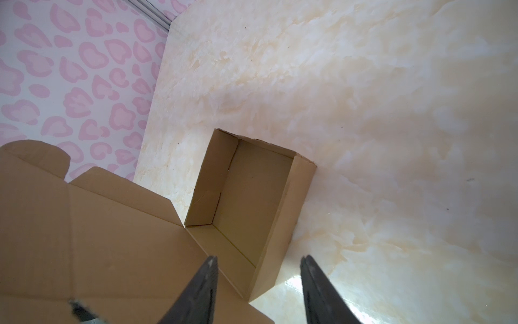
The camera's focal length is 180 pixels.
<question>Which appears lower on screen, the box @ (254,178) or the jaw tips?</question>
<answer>the jaw tips</answer>
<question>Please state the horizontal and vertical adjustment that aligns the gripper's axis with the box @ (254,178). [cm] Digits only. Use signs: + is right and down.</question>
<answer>[-0.2, 5.4]</answer>
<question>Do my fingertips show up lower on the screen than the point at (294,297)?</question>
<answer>no</answer>
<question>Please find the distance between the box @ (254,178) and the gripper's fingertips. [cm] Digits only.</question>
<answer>17.9</answer>
